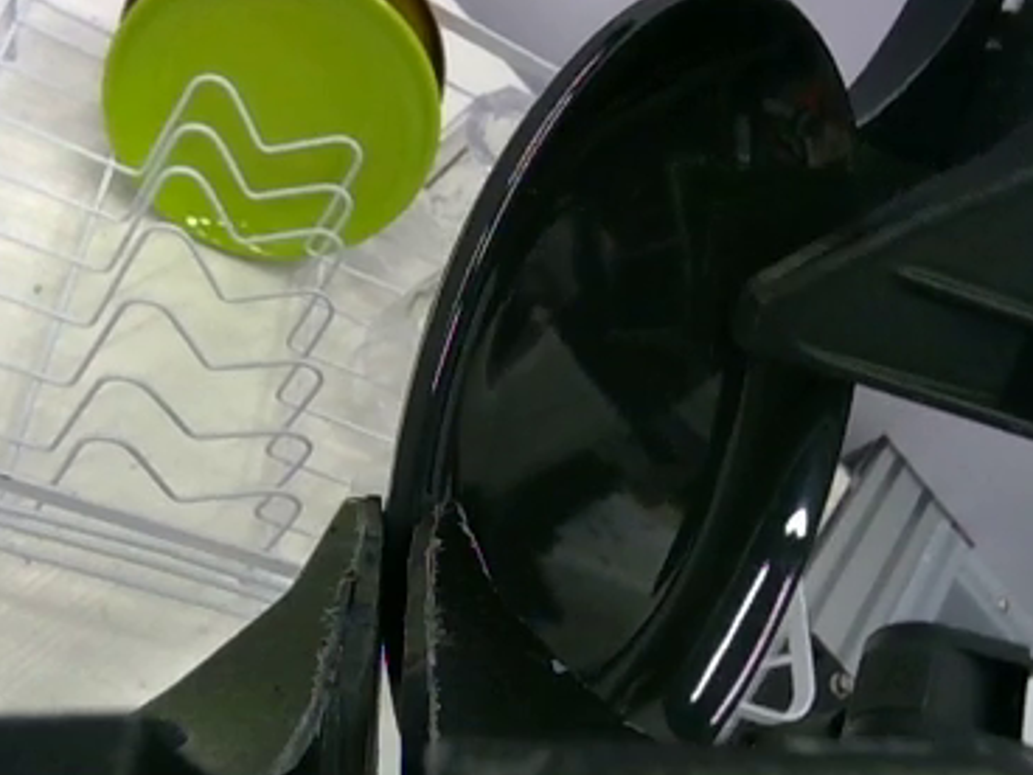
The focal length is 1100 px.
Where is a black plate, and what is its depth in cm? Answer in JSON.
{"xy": [638, 475], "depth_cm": 21.0}
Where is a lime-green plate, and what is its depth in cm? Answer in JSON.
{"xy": [312, 51], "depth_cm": 46.5}
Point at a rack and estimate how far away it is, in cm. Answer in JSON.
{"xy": [12, 363], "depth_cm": 45.6}
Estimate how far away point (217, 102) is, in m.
0.48
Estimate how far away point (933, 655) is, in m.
0.47
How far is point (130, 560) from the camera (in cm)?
44.4
